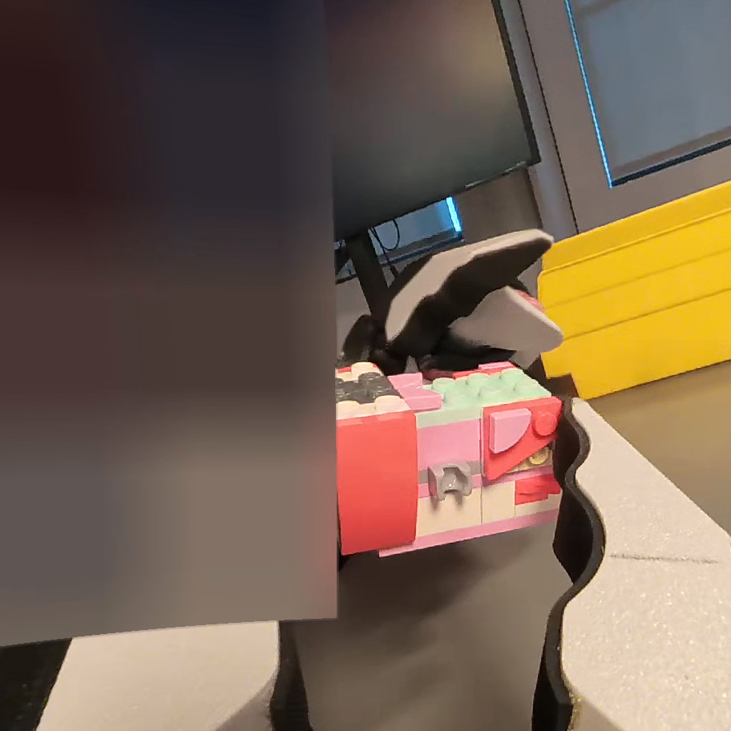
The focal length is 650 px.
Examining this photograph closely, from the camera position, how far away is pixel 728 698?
0.062m

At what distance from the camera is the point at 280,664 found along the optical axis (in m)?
0.072

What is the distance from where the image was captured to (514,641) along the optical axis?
0.233 m

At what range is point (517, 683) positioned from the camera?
21.0cm

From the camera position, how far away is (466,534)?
13.6 cm

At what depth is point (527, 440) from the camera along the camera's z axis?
0.425 ft

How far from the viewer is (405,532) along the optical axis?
0.422ft

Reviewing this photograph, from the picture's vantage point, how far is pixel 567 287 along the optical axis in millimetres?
446

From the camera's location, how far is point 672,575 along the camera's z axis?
79mm
